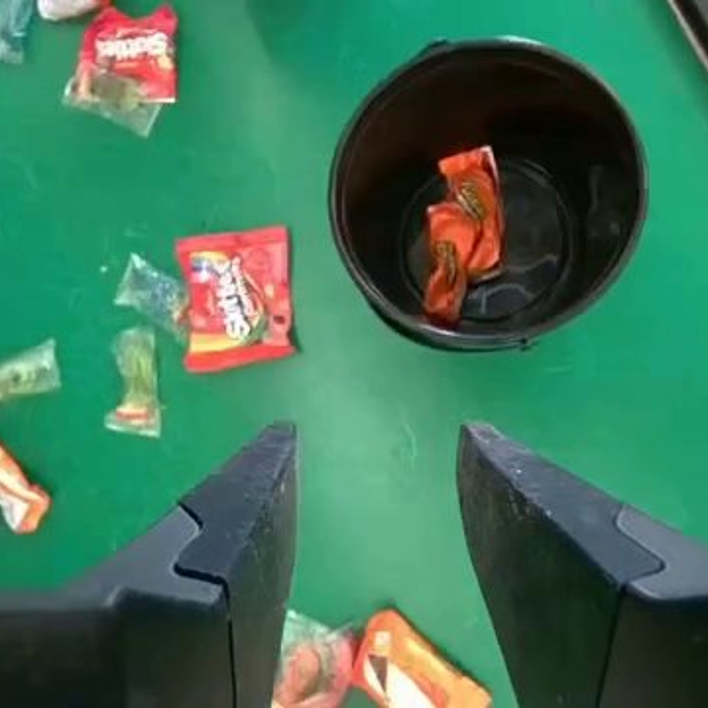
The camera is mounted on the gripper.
From where this photo was taken, how far away is the black cup @ (587, 197)?
From the look of it, the black cup @ (587, 197) is 367 millimeters from the camera.

Which direction and how far sideways to align the fingertips with the black cup @ (587, 197)?
For the fingers to line up with the black cup @ (587, 197), the hand should shift 136 millimeters right.

Measure how far the black cup @ (587, 197) sits above or below the gripper's centerline in the wrist view.
The up/down move of the end effector in its own frame that lines it up with the black cup @ (587, 197) is 8 millimeters up.

